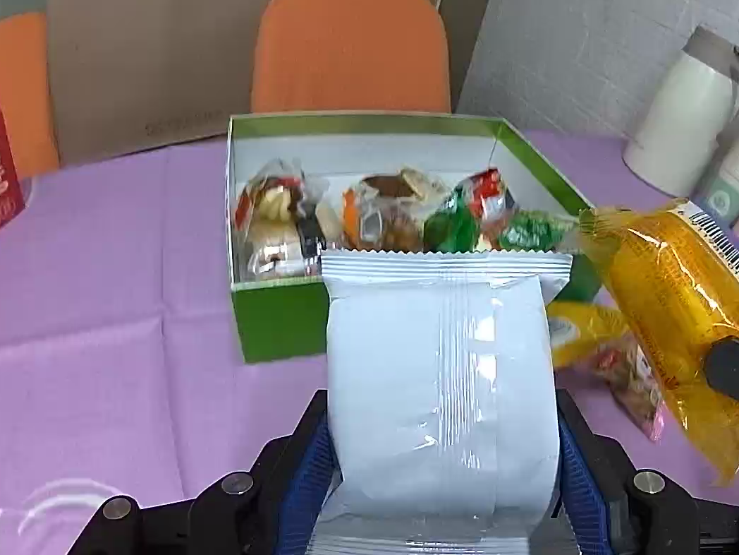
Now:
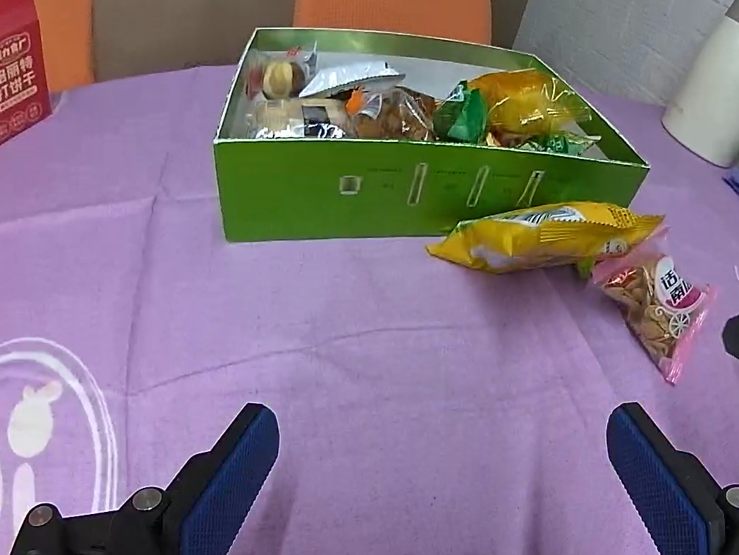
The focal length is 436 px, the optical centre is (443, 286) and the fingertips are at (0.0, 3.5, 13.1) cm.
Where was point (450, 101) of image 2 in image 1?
[443, 211]
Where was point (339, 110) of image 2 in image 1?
[332, 222]
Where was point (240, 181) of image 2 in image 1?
[257, 317]
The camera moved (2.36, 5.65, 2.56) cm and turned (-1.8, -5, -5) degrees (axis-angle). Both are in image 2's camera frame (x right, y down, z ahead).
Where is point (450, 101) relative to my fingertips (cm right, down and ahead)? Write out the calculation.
Same point in image 1: (443, 211)
Lens distortion: too large to triangulate
Depth: about 26.3 cm
Right of the camera: about 0.5 cm
Down from the camera: about -11.9 cm
Offset = (right, down, depth) - fingertips = (0.5, -11.9, 26.3) - (0.0, 3.5, 13.1) = (0.5, -15.4, 13.2) cm
Between the fingers? no
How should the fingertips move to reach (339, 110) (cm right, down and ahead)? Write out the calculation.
Same point in image 1: (332, 222)
Lens distortion: too large to triangulate
Depth: about 27.8 cm
Right of the camera: about -7.2 cm
Down from the camera: about -12.2 cm
Offset = (right, down, depth) - fingertips = (-7.2, -12.2, 27.8) - (0.0, 3.5, 13.1) = (-7.2, -15.7, 14.7) cm
Between the fingers? no
